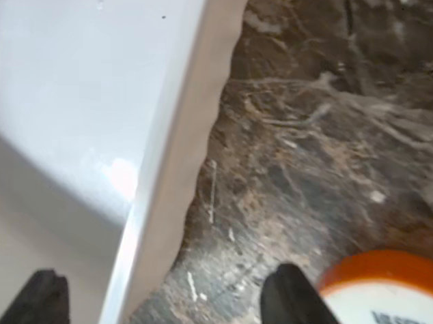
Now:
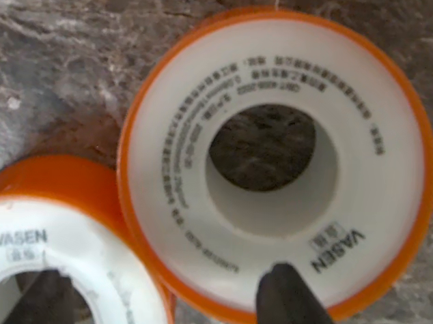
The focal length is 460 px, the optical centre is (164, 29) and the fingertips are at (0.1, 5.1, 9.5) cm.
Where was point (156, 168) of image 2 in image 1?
out of view
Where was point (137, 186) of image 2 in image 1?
out of view
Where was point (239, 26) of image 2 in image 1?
out of view
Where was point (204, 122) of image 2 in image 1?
out of view
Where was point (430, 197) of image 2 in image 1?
out of view
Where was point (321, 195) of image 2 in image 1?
out of view
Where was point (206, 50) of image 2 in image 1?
out of view
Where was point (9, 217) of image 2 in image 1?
[390, 301]
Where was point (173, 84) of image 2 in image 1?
out of view
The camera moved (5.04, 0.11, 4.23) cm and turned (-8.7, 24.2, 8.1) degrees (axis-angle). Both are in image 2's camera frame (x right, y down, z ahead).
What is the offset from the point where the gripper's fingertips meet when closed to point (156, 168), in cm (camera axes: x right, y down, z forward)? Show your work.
In image 1: out of view, so can't triangulate
Estimated depth ≈ 11.2 cm
Right of the camera ≈ -0.2 cm
Down from the camera ≈ 3.2 cm
Offset = (right, down, depth) - fingertips = (-0.2, 3.2, 11.2) - (0.1, 5.1, 9.5) = (-0.3, -1.9, 1.7) cm
Between the fingers? no
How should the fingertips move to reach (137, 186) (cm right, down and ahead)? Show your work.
In image 1: out of view, so can't triangulate
Estimated depth ≈ 11.3 cm
Right of the camera ≈ -0.6 cm
Down from the camera ≈ 3.6 cm
Offset = (right, down, depth) - fingertips = (-0.6, 3.6, 11.3) - (0.1, 5.1, 9.5) = (-0.7, -1.5, 1.8) cm
Between the fingers? no
